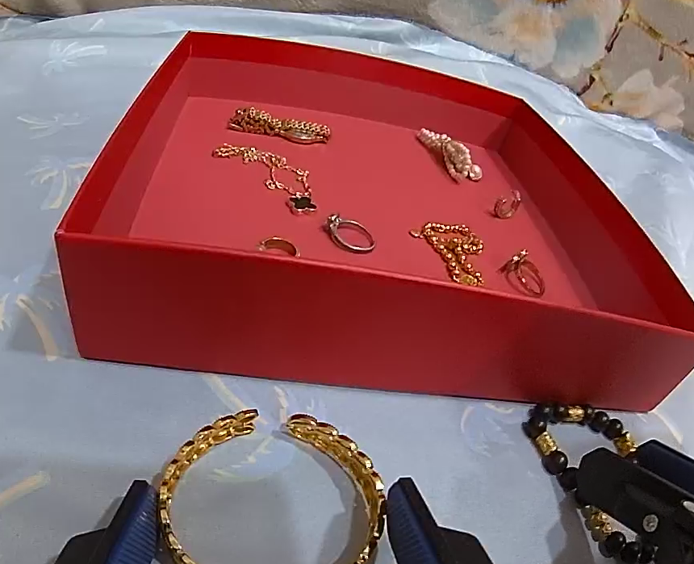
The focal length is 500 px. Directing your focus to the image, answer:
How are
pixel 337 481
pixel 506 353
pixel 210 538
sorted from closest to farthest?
pixel 210 538 → pixel 337 481 → pixel 506 353

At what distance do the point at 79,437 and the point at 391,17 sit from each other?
486 millimetres

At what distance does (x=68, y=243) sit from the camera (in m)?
0.111

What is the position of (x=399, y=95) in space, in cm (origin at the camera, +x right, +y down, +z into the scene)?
(4.0, -13.2, 33.4)

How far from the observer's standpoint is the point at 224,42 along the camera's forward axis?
29.4cm

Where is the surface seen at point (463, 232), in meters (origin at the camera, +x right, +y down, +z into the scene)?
(0.061, -0.027, 0.256)

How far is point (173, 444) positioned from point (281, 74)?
265mm

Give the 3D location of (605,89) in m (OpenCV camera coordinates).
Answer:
(0.322, -0.244, 0.520)

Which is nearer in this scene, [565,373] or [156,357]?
[156,357]

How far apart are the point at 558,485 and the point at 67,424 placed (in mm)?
162

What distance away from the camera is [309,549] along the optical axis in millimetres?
115

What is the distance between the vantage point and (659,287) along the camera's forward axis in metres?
0.203

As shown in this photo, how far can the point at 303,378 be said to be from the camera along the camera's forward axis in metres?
0.154

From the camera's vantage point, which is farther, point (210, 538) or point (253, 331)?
point (253, 331)

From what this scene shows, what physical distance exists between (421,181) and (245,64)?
0.456 feet

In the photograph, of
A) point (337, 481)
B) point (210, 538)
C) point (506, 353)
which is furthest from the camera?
point (506, 353)

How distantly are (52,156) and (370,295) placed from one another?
203 millimetres

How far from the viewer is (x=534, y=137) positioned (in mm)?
323

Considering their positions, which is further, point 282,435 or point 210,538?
point 282,435

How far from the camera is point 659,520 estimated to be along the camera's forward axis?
0.360 ft

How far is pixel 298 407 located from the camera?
5.85 inches

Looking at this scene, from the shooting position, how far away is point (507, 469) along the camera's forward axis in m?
0.152

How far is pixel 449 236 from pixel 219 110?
0.543 ft
